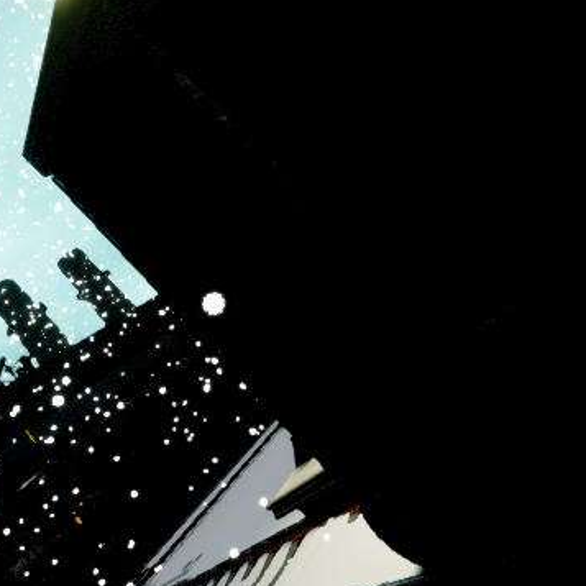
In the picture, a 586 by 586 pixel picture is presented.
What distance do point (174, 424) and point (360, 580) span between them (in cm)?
2510

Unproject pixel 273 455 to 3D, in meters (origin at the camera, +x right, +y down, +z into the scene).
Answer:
(-0.97, 6.74, 21.92)

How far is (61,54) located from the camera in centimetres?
340

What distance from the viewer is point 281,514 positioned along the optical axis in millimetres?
4420

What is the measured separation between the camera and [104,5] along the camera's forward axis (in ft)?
10.1

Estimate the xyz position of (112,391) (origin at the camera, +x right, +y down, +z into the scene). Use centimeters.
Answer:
(-1018, 551, 2841)

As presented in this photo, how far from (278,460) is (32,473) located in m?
12.7

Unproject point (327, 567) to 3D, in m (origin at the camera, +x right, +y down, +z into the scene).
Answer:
(0.38, 3.47, 6.82)

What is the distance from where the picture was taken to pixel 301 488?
163 inches

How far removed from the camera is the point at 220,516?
19655mm

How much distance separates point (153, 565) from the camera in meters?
20.9

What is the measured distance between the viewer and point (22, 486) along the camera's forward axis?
22244mm

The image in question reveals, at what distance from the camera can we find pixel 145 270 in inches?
146

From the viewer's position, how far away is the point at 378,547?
20.1 ft
